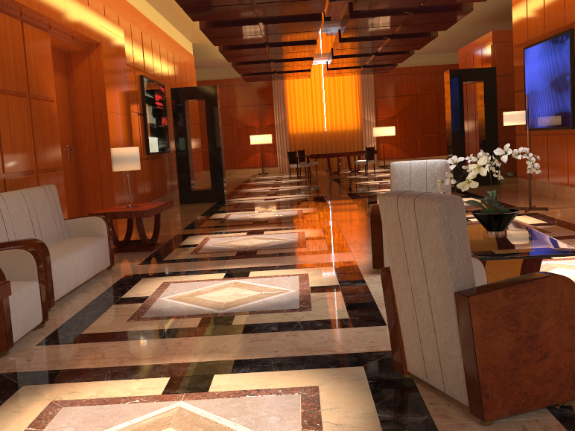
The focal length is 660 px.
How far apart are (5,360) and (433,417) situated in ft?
8.64

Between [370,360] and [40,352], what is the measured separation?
208 cm

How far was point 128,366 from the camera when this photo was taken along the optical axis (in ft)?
12.4

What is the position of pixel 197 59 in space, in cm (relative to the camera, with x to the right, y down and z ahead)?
(-306, -533, 2241)

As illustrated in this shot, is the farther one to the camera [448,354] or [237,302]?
[237,302]

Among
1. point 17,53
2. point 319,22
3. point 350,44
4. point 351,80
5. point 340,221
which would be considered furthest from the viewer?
point 351,80

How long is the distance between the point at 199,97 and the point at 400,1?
526 cm

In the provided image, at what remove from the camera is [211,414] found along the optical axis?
304cm

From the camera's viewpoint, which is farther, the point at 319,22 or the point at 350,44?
the point at 350,44

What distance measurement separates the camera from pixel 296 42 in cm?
1441

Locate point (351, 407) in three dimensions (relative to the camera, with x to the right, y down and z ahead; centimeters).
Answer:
(29, 88, 302)

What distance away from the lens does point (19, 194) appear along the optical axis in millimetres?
5857

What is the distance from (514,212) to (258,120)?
21568 millimetres

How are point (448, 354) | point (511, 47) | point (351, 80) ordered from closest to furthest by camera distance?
1. point (448, 354)
2. point (511, 47)
3. point (351, 80)

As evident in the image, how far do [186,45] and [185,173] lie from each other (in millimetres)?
5259

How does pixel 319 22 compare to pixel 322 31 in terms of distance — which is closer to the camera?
pixel 319 22

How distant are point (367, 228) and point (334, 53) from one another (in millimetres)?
8605

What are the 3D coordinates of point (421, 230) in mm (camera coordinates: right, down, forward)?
(573, 63, 2815)

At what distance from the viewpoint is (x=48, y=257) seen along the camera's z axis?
518 centimetres

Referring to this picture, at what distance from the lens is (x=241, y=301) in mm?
5155

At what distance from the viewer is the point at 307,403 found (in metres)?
3.09

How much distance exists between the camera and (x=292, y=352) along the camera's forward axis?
3850 millimetres

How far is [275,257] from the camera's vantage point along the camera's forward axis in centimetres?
700
